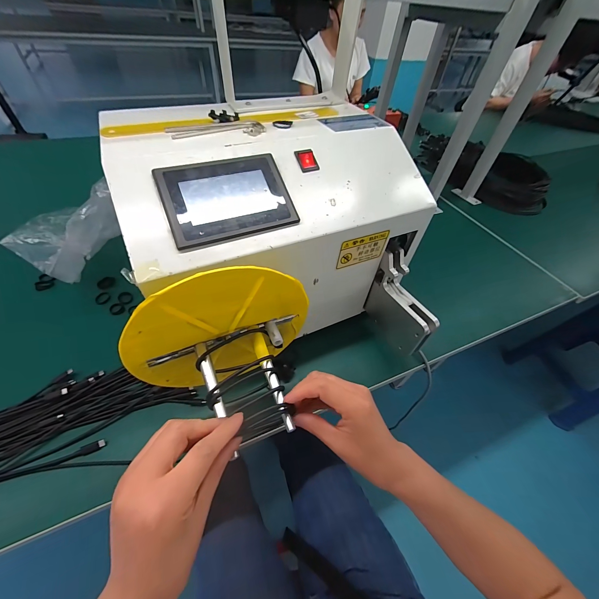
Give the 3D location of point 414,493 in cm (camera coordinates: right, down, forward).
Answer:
(10.2, 17.2, 23.5)

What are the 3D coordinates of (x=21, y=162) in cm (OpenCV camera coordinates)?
(-119.3, -58.9, 113.8)

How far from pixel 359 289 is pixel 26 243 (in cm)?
71.6

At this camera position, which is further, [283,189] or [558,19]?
[558,19]

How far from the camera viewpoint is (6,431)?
0.354 metres

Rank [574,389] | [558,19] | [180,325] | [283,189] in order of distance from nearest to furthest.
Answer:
[180,325], [283,189], [558,19], [574,389]

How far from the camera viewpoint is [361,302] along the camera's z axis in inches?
19.82

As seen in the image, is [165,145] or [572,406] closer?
[165,145]

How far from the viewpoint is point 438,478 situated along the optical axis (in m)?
0.265

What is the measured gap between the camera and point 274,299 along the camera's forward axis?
28.9 cm

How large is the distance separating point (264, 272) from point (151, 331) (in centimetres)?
11.8

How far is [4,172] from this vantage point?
43.11 inches

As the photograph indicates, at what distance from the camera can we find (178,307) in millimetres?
241

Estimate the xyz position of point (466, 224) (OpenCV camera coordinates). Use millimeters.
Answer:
(510, -229, 810)

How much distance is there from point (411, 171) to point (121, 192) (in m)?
0.369

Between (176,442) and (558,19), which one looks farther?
(558,19)

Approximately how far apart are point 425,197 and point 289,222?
203 mm

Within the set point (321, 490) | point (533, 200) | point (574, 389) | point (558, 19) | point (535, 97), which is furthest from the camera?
point (535, 97)

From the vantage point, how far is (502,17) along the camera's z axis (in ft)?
1.718

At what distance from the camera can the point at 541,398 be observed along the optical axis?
1.155m

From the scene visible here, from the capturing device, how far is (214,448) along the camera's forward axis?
0.627 feet

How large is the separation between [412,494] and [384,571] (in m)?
0.304

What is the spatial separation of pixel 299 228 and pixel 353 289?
0.219m
